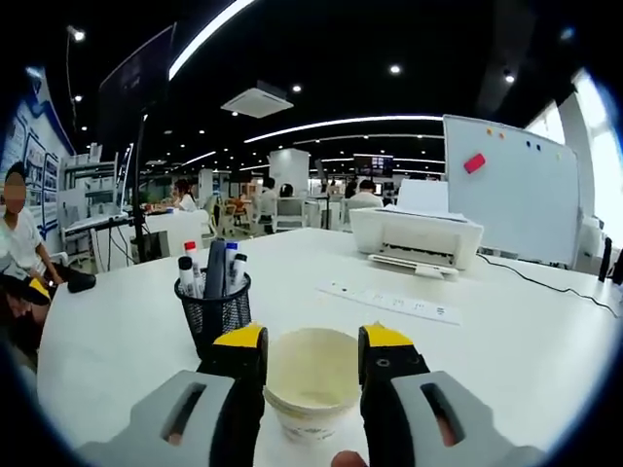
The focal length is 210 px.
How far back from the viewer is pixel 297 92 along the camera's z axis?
2875 mm

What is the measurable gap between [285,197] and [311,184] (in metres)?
2.130

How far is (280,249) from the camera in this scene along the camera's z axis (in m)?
0.709

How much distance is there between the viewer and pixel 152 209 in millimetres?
2038

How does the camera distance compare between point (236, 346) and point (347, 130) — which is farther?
point (347, 130)

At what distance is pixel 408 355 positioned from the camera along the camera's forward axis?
7.1cm

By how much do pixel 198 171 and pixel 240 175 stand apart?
1.395 meters

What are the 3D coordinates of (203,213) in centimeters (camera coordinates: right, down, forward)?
(-118.5, -25.1, 200.2)

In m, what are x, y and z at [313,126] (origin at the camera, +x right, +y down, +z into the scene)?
(0.034, -2.476, 4.145)

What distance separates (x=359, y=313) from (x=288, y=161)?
16.186ft

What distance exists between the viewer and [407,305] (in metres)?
0.340

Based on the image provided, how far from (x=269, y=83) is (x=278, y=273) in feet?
10.163

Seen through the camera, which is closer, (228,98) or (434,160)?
(228,98)

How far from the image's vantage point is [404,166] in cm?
475.5

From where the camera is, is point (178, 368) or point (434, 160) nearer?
point (178, 368)

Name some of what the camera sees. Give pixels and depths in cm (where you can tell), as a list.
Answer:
- pen holder (215, 312): 17.5 cm
- whiteboard (506, 185)
- cup (311, 389)
- power strip (389, 302): 35.9 cm
- white printer (417, 233): 55.9 cm

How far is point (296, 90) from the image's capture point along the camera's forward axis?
2546 millimetres

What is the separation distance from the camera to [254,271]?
496 millimetres
